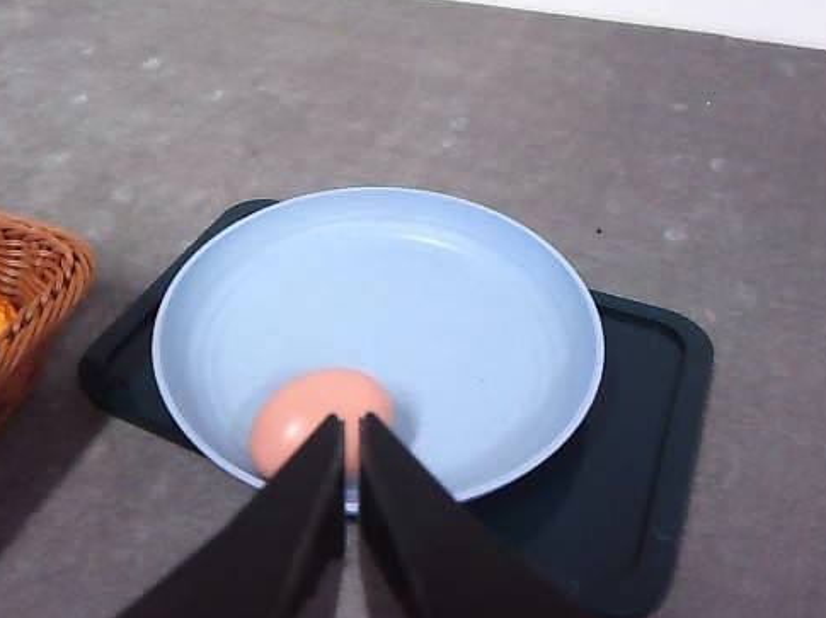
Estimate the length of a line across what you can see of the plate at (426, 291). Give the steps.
True size ≈ 19.4 cm
Edges: (154, 325), (601, 355)
Size in the image = √((601 - 154)² + (355 - 325)²) = 448 px
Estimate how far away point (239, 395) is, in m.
0.34
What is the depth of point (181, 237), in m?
0.45
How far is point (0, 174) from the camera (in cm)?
50.2
